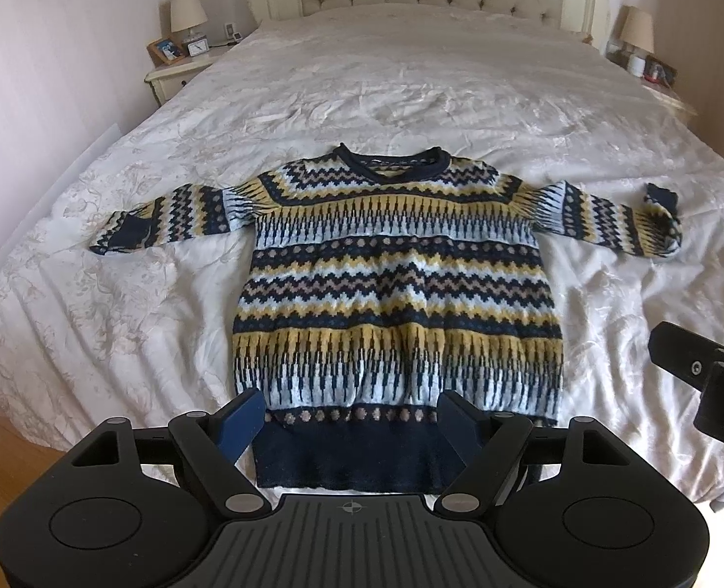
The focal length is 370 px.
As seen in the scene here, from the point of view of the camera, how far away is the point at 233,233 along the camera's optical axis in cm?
50.6

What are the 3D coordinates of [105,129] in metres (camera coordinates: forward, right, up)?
(1.265, -1.180, 0.787)

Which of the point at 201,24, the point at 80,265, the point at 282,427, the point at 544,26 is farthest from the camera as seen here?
the point at 201,24

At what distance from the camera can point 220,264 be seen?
471 millimetres

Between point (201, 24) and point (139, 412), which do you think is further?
point (201, 24)

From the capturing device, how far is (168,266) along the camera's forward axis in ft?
1.555

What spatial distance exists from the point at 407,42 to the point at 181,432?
56.29 inches

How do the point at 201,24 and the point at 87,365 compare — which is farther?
the point at 201,24

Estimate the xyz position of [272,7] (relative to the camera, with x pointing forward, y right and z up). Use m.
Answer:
(1.418, -0.448, 1.494)

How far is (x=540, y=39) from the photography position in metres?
1.129

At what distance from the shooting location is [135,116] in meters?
1.444

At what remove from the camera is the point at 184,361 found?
1.246 ft

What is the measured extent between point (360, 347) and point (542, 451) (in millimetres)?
296

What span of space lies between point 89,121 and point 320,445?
5.575 feet

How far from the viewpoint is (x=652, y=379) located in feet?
1.123

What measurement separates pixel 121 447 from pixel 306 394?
29.3cm

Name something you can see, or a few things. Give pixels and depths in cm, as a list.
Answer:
- navy hem (351, 460): 32.8 cm
- small patterned sweater (395, 299): 40.8 cm

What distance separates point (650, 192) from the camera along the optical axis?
0.498 m
